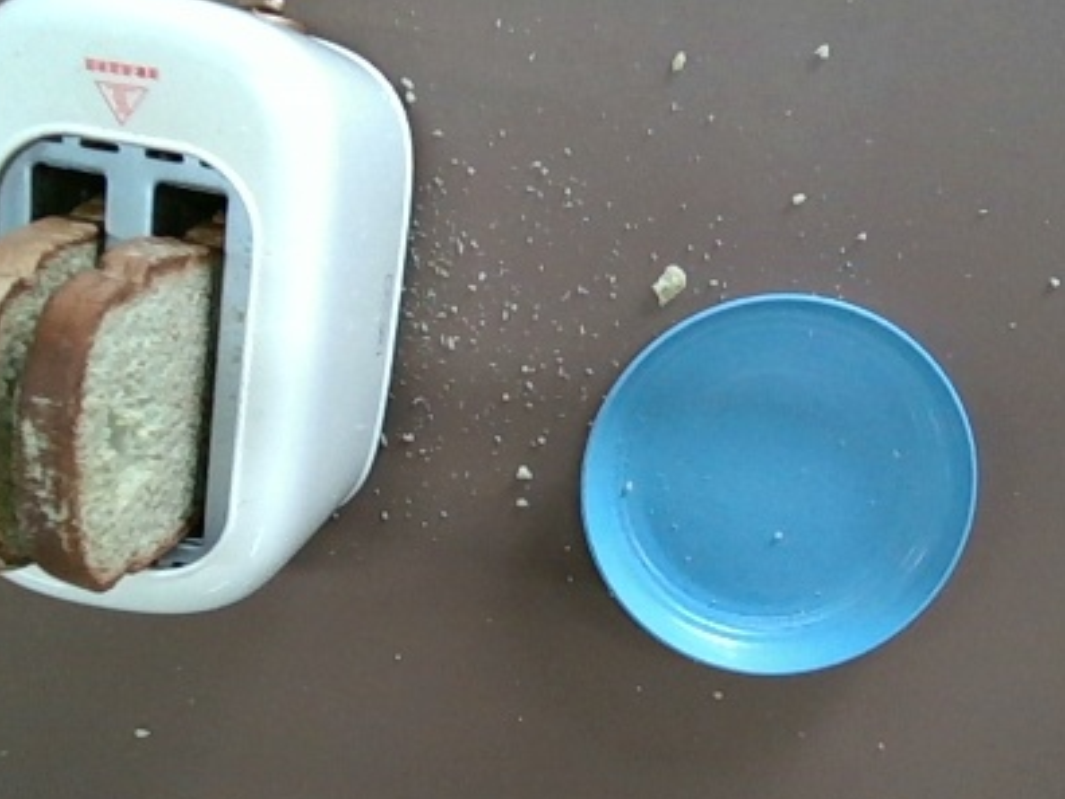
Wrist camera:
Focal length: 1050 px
**Question:** What would you say the width of the blue plate is?
**Answer:** 195 millimeters

**Question:** In terms of distance to the camera, which is greater: the blue plate or the slice at x=119, y=359?
**Answer:** The blue plate

